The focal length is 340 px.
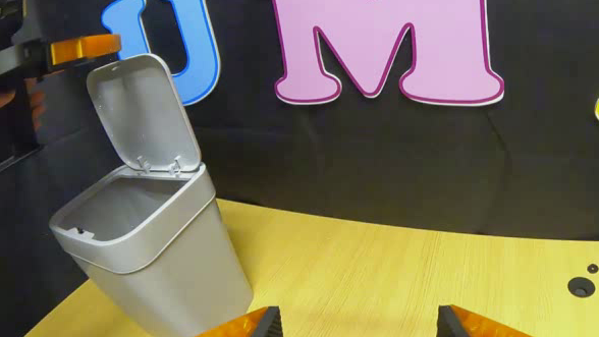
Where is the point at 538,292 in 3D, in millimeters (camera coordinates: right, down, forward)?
(394, 240, 402)

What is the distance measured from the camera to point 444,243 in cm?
57.2

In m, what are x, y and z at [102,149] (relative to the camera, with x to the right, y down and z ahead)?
(-0.660, -0.075, 0.942)

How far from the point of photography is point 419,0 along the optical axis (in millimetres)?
356

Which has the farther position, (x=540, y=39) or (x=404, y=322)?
(x=404, y=322)

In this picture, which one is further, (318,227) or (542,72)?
(318,227)

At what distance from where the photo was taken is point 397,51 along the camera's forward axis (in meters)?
0.413

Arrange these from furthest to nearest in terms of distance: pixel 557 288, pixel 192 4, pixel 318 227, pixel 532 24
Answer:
pixel 318 227
pixel 192 4
pixel 557 288
pixel 532 24

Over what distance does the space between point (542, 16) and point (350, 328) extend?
58.3 cm

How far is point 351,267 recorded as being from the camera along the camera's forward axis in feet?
1.876

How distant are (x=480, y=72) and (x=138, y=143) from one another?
20.47 inches

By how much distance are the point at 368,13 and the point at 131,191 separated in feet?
1.620

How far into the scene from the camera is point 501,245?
525mm

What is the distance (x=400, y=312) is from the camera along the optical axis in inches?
17.93

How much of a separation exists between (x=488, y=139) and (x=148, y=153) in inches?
20.77

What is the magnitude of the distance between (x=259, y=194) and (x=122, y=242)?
0.459 metres

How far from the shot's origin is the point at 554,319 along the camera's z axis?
13.51 inches

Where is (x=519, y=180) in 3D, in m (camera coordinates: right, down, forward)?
(0.358, 0.021, 0.448)

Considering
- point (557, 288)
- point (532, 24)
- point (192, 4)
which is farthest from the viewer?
point (192, 4)

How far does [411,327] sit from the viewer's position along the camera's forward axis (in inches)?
16.69

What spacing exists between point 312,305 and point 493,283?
317mm

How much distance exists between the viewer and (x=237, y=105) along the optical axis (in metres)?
0.603
